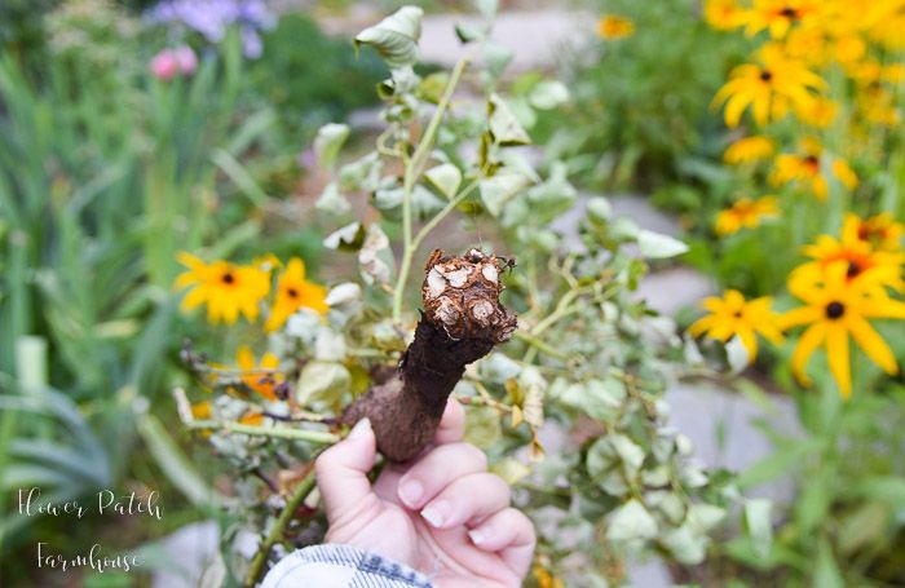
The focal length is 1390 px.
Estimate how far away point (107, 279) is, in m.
1.706
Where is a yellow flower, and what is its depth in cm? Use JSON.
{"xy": [838, 322], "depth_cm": 113.9}
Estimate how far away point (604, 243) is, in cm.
95.9
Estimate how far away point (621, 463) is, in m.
0.874
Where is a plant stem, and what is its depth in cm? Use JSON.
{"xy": [411, 182], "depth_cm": 86.2}
